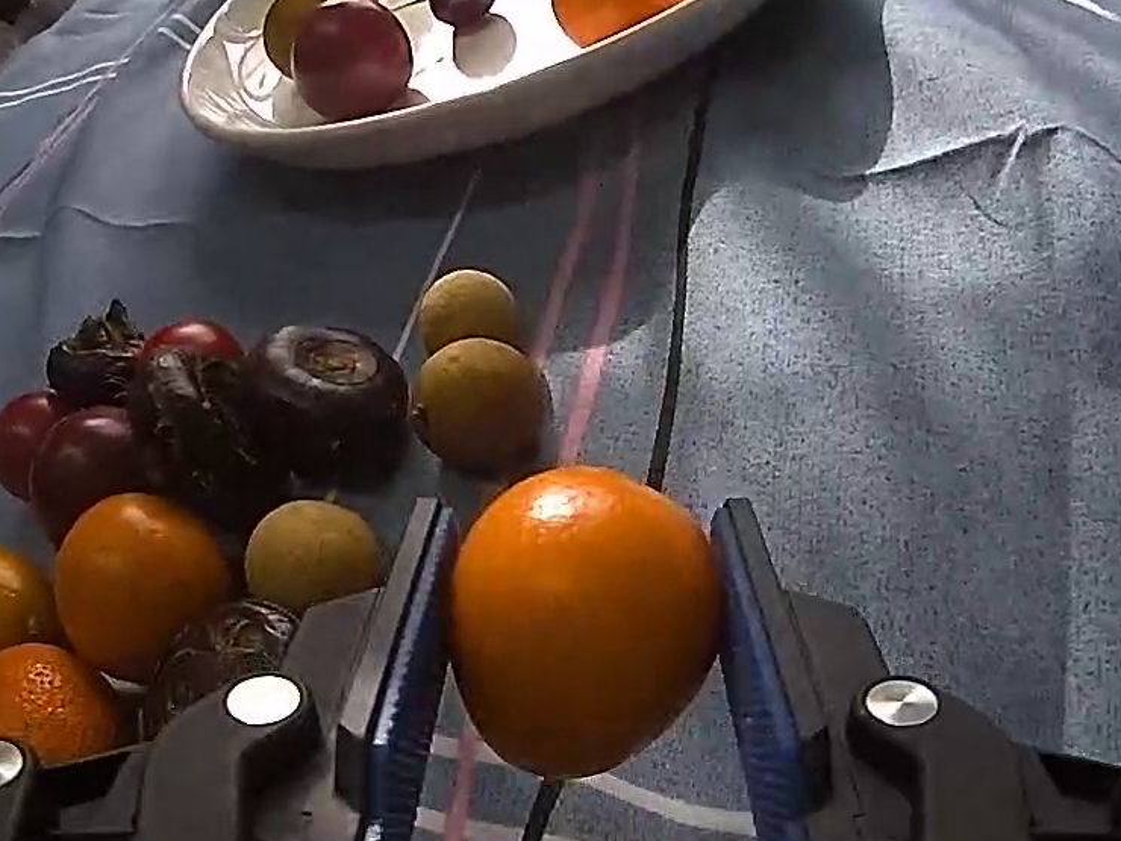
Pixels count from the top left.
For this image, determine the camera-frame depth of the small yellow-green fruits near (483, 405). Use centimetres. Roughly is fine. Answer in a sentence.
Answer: The camera sees the small yellow-green fruits near (483, 405) at a depth of 18 centimetres.
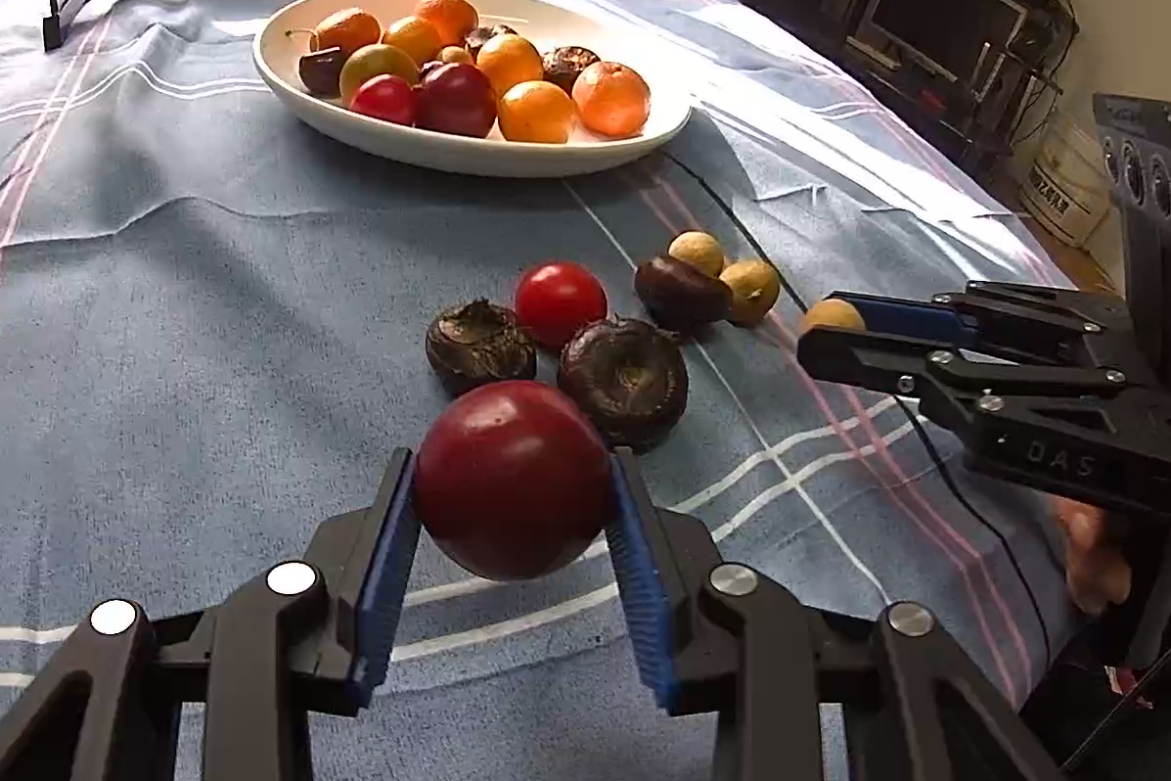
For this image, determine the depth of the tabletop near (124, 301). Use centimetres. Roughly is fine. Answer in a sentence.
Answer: The camera sees the tabletop near (124, 301) at a depth of 19 centimetres.
